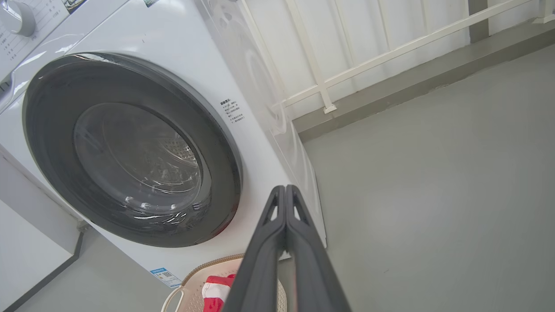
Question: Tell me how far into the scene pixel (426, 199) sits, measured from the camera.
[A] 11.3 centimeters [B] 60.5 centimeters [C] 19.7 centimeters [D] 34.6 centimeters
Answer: [B]

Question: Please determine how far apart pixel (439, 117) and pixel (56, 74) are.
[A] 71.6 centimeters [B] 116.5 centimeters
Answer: [B]

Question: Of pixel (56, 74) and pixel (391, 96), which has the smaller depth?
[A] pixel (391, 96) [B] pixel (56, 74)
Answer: [B]

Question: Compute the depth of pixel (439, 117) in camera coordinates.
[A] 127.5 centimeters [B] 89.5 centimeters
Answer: [B]

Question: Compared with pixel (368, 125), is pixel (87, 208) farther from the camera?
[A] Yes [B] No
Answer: [B]

